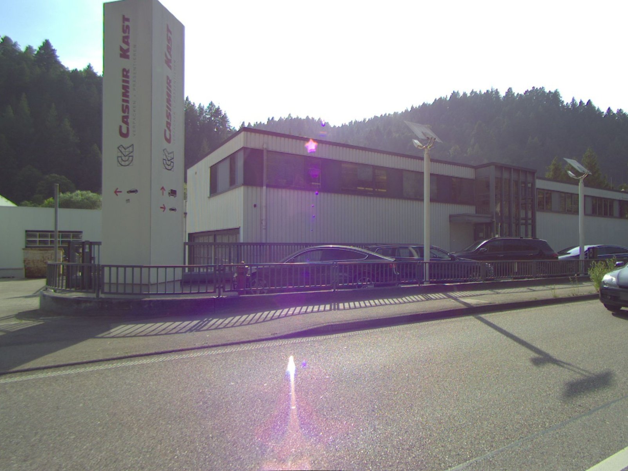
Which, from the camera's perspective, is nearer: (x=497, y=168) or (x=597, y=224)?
(x=497, y=168)

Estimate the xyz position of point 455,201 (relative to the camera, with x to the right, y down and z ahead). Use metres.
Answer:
(8.68, -2.02, 23.78)

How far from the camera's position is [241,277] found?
27.1ft

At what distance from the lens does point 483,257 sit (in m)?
11.7

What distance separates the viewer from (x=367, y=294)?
9.11 m

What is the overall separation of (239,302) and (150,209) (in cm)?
258

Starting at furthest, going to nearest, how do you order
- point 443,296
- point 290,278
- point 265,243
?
point 265,243 > point 443,296 > point 290,278

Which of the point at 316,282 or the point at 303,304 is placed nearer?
the point at 303,304

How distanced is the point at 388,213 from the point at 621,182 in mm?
35333

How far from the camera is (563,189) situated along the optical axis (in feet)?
99.8

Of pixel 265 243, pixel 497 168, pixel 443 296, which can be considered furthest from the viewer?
pixel 497 168

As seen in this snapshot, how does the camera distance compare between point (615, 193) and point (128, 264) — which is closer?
point (128, 264)

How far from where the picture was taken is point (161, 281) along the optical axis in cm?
828

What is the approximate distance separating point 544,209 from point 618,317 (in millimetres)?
24453

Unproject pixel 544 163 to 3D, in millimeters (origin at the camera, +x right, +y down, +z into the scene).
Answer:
(29680, -8941, 50238)

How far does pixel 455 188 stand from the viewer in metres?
25.5

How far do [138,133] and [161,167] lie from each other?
791mm

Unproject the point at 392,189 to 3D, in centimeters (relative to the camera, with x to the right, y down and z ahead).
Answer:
(427, -241, 2120)

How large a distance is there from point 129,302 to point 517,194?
24.6 meters

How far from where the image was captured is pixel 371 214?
20268mm

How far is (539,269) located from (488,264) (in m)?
4.71

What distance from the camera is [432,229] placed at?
22681 millimetres

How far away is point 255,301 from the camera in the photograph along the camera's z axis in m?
7.68
